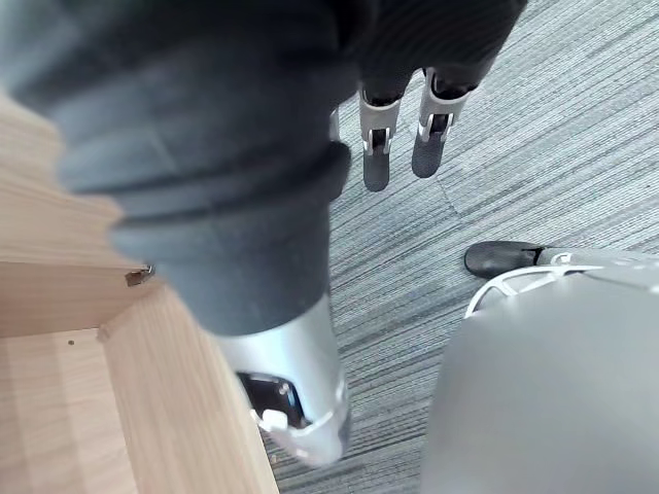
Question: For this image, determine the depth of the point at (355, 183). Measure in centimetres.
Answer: 66.0 centimetres

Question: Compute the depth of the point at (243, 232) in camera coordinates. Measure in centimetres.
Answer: 5.0 centimetres

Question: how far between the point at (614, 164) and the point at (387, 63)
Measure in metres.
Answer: 0.611 metres

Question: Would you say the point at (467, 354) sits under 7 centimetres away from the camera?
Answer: no

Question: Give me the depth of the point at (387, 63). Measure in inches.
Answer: 3.1 inches

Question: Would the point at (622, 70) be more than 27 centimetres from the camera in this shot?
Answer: yes

